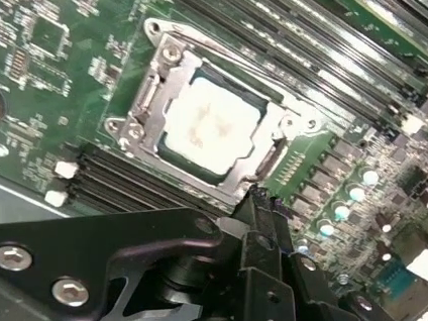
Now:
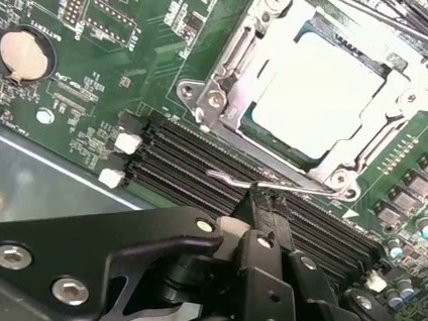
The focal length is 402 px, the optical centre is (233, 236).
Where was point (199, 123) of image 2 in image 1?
[125, 150]
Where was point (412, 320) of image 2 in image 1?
hidden
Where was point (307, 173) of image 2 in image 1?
[217, 186]
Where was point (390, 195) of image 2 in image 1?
[290, 201]
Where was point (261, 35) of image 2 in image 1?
[164, 80]
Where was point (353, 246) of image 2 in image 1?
hidden
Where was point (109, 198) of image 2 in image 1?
[57, 215]
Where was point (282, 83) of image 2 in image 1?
[184, 116]
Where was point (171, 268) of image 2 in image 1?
on the gripper
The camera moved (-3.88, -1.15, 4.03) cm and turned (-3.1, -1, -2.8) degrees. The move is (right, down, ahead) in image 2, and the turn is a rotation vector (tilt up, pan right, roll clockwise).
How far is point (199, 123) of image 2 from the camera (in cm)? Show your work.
In image 1: (125, 150)
Lens distortion: small
Without the rotation = (125, 150) rotated by (3.1, 1, 2.8) degrees = (136, 122)
Disparity in x = 136 − 199 = -63 px
Pixels from centre = 136 − 233 = -97 px
Depth = (focal length × move right − pixels from centre × move ahead) / disparity = (402 × (-3.88) − (-97) × 4.03) / (-63) = (-1559.76 − (-390.91)) / (-63) = -1168.85 / (-63) = 18.6 cm
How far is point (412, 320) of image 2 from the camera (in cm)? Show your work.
In image 1: hidden, so can't triangulate
Depth ≈ 25.3 cm
